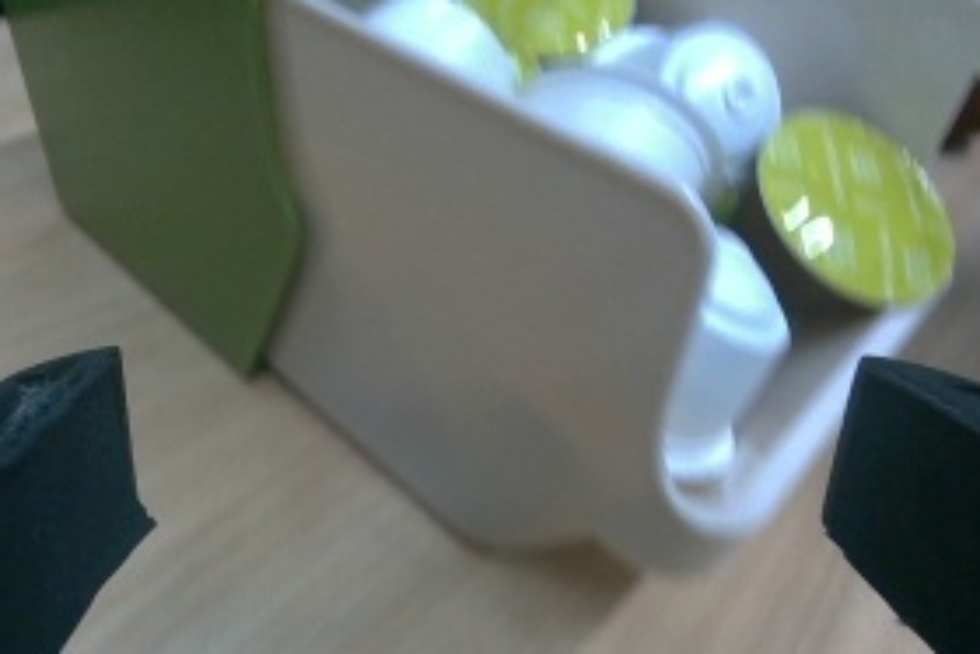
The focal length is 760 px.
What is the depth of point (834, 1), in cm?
18.8
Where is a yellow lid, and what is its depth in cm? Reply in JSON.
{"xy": [848, 194], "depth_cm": 17.8}
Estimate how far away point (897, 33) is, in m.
0.18
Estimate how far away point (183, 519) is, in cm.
18.9
